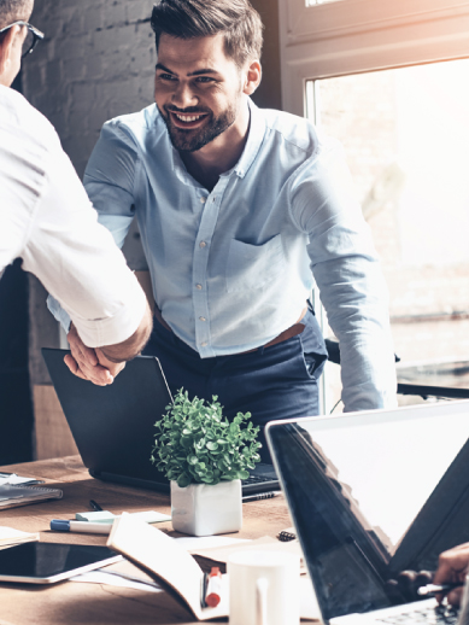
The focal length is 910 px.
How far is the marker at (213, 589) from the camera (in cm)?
116.7
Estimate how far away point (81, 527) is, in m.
1.49
